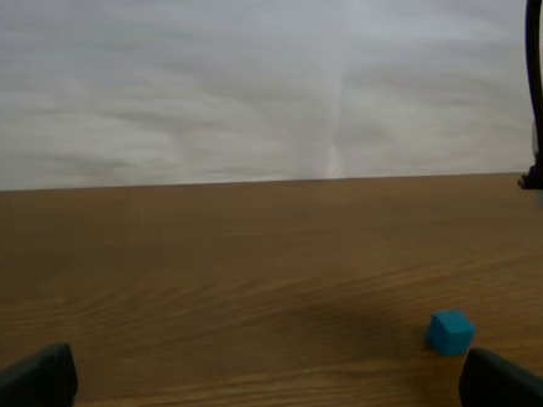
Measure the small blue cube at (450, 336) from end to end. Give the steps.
Real span: about 3.9 cm
Edges: (450, 309), (450, 355)
Span in the image = 355 - 309 = 46 px
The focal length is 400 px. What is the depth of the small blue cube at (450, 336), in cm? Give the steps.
Depth = focal length * real span / span in the image = 400 * 3.9 / 46 = 33.9 cm
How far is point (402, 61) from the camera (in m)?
0.616
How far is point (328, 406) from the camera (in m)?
0.296
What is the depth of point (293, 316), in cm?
38.2
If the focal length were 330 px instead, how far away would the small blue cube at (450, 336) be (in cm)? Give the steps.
Depth = focal length * real span / span in the image = 330 * 3.9 / 46 = 28.0 cm
